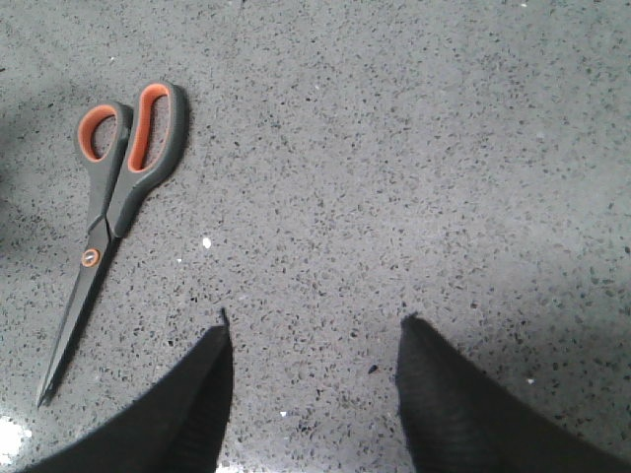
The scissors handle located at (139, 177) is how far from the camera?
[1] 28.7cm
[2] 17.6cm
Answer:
1
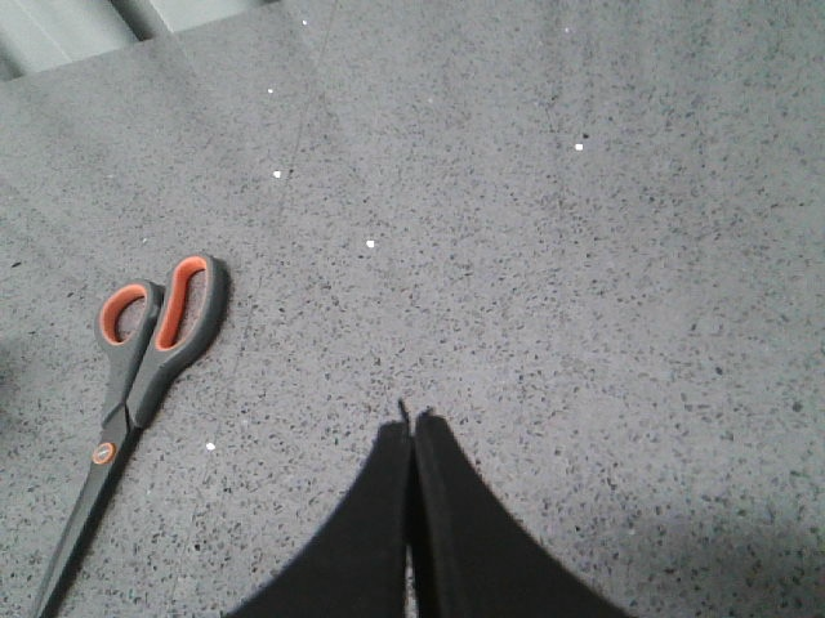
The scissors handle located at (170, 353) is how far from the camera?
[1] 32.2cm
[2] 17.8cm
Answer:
1
